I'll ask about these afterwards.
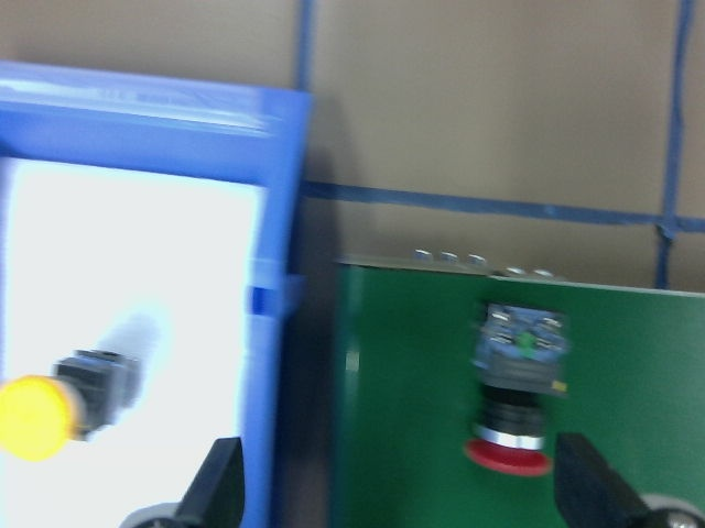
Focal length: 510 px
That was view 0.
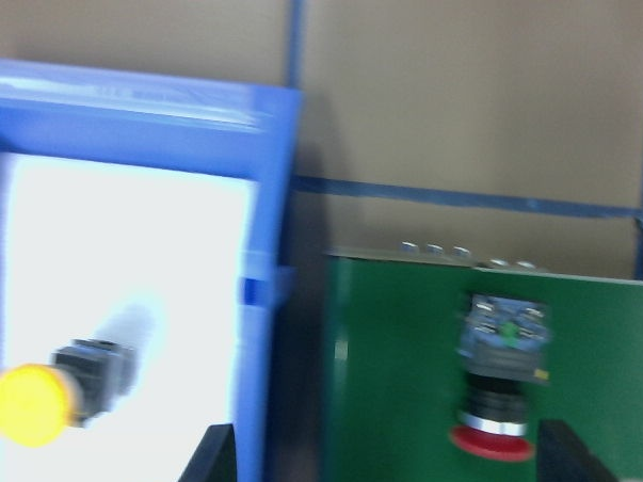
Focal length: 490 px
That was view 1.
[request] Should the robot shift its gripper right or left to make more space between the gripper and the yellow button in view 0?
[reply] Right
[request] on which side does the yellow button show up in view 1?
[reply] Left
